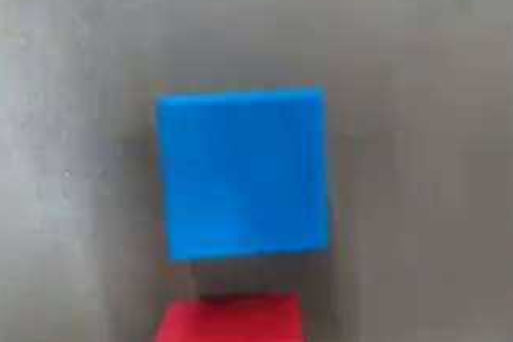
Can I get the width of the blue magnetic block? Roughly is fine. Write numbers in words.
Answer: three centimetres
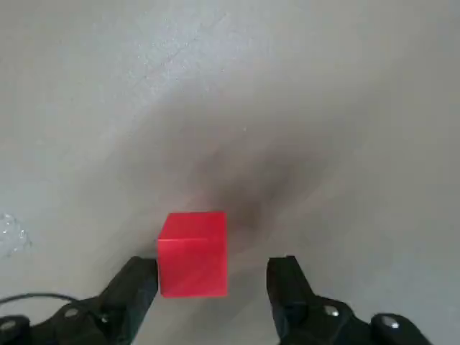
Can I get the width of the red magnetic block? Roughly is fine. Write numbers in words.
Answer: three centimetres
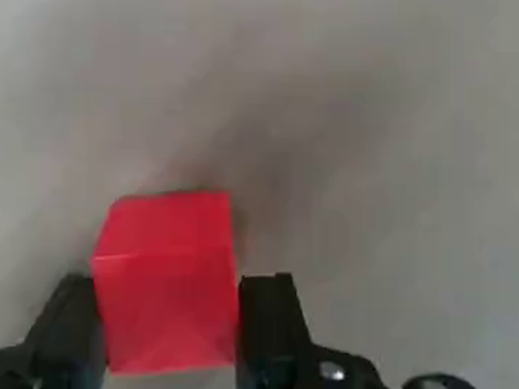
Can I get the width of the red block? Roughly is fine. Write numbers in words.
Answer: three centimetres
